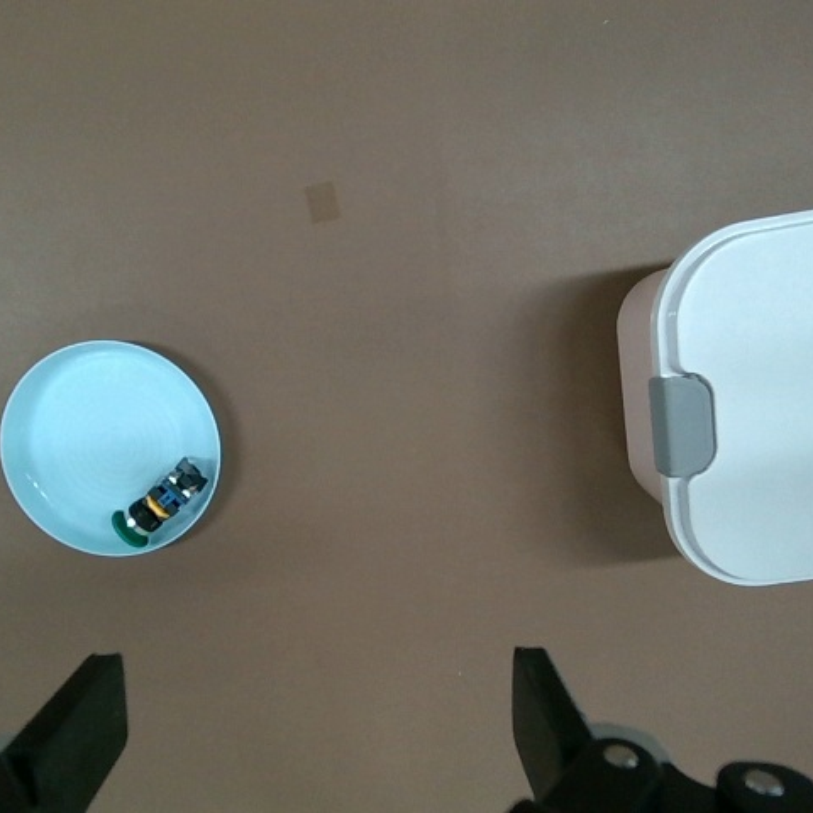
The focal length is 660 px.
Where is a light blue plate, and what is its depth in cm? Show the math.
Pixel: (100, 419)
Opposite edges: (0, 448), (221, 448)
Apparent span = 221 - 0 = 221 px
Actual span: about 18.5 cm
Distance from the camera = focal length * actual span / apparent span = 660 * 18.5 / 221 = 55.2 cm
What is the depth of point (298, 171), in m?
0.535
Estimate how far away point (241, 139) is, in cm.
53.1
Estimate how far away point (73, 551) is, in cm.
58.2
